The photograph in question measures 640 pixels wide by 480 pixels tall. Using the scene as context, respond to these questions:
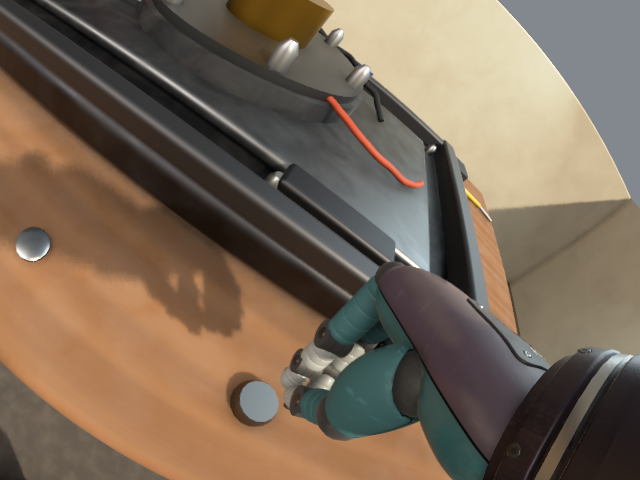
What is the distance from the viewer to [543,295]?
8.000 ft

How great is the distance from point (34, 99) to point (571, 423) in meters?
0.467

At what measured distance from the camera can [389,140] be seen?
548 millimetres

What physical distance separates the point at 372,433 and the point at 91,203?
287mm

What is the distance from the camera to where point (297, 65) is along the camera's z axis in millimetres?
386

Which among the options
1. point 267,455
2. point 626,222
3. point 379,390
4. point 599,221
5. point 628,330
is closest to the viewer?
point 379,390

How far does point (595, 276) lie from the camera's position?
2.019 metres

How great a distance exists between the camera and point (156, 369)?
0.694 feet

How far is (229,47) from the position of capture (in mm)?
307

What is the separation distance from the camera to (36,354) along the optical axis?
158mm

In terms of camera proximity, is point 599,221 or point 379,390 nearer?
point 379,390

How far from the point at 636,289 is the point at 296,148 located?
8.908 feet

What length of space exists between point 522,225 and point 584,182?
0.693 m

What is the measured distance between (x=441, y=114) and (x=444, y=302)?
2395 millimetres

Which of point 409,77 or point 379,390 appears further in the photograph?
point 409,77

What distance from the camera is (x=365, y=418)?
0.095 m

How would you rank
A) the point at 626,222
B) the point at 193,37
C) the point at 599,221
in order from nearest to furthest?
the point at 193,37 → the point at 626,222 → the point at 599,221

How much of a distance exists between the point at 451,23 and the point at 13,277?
2.396m

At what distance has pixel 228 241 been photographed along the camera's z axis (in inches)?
11.52

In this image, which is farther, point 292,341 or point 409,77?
point 409,77

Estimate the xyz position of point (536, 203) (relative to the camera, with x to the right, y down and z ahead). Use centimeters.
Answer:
(182.3, -30.7, 233.5)

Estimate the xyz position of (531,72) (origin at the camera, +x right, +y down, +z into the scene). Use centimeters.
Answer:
(147.3, -116.6, 174.3)

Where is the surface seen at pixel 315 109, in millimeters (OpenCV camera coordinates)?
(-6, -164, 389)
